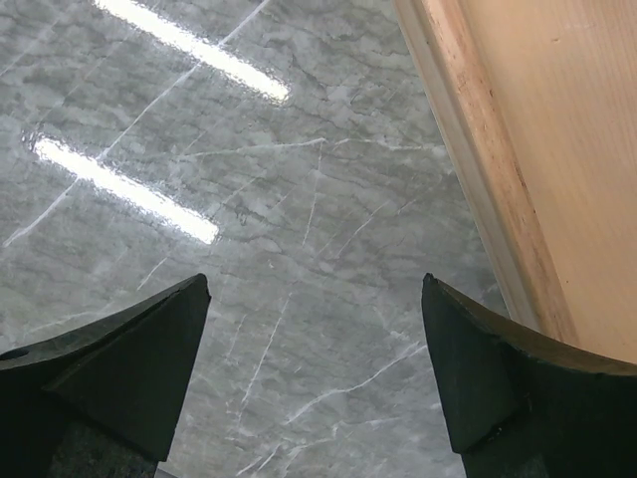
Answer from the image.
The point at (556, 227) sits 244 millimeters from the camera.
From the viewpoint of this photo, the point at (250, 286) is 261 millimeters away.
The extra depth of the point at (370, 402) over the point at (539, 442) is 205 millimeters.
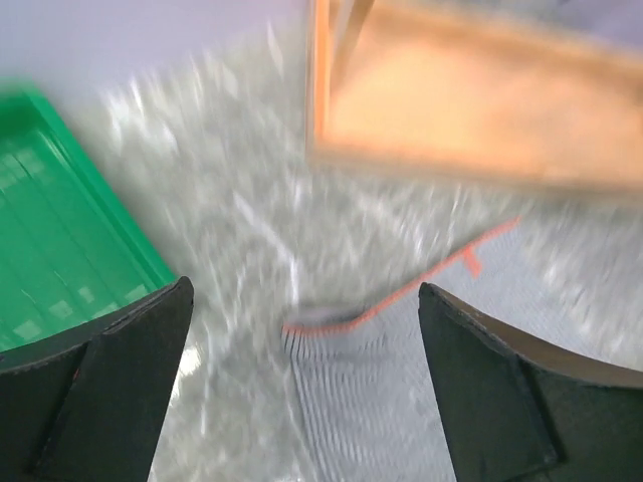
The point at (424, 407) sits 397 millimeters from the camera.
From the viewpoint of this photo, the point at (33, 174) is 369 millimeters away.
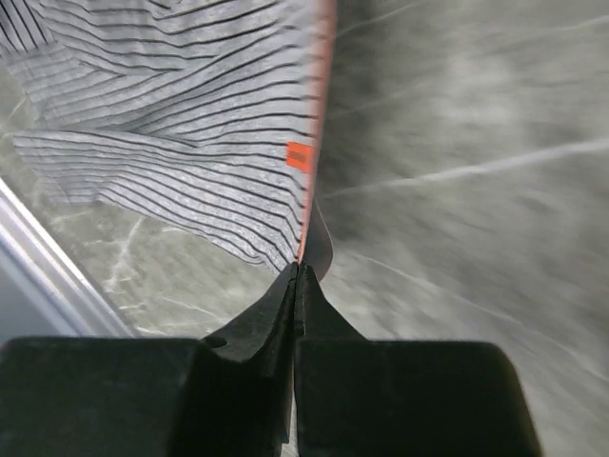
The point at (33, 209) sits 307 millimeters from the camera.
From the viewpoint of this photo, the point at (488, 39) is 150 millimeters away.
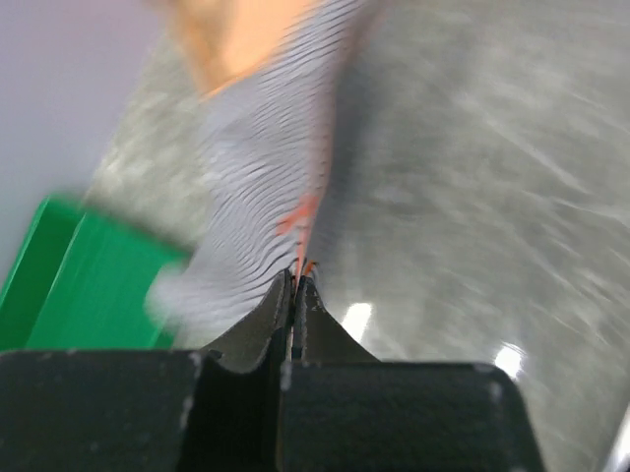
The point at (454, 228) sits 426 millimeters from the camera.
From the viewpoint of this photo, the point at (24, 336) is 550 millimeters away.
